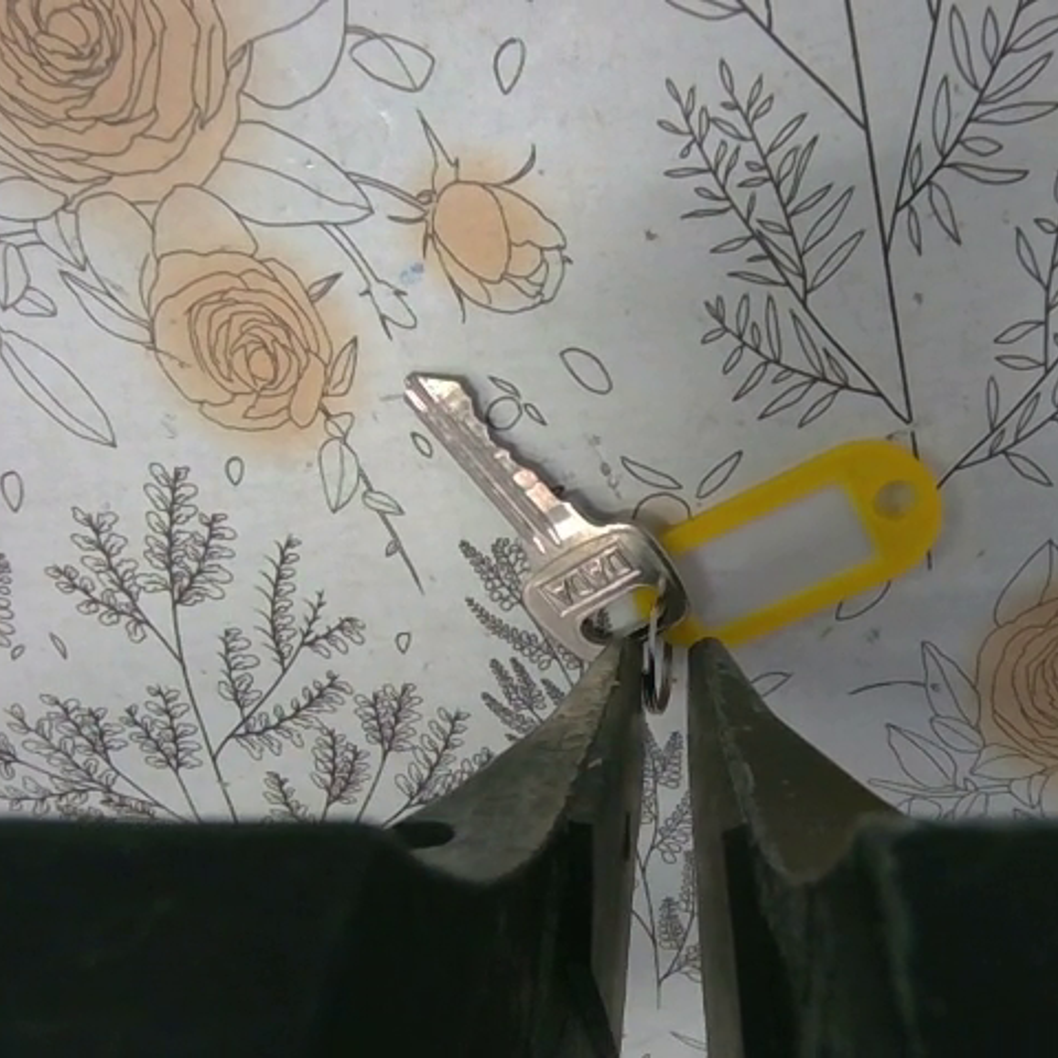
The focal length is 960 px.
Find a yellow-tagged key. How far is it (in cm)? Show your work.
Location: (818, 534)
Edge pixels: (688, 596), (933, 480)
Size in pixels = √((933 - 688)² + (596 - 480)²) = 271 px
Real size ≈ 4.1 cm
Depth = focal length · real size / size in pixels = 960 · 4.1 / 271 = 14.5 cm
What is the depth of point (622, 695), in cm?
12.1
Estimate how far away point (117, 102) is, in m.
0.120
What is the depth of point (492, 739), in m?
0.166
